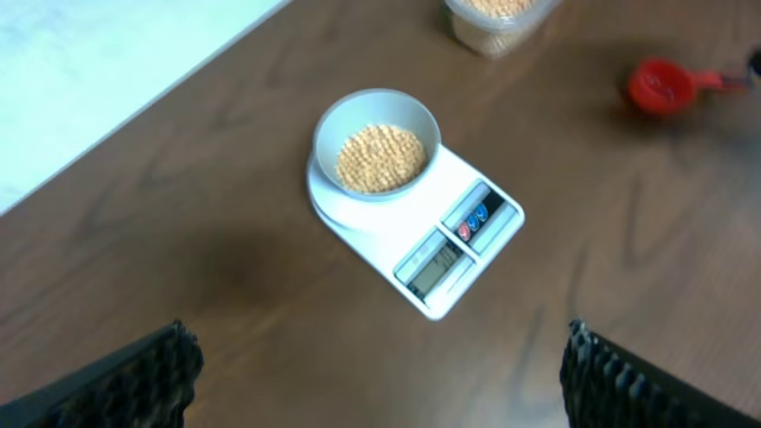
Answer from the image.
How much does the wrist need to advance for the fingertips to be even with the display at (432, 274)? 9.8 inches.
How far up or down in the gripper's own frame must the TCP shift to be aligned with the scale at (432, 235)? Down by 4.9 inches.
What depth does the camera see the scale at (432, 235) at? 15.7 inches.
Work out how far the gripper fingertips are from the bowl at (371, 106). 13.6 inches.
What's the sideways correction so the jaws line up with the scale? Right by 2.0 inches.
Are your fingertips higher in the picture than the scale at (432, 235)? No.
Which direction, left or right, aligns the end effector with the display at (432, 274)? Right.
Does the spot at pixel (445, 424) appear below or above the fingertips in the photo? Below.
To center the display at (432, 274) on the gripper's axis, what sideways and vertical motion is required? Right by 2.0 inches, down by 6.0 inches.
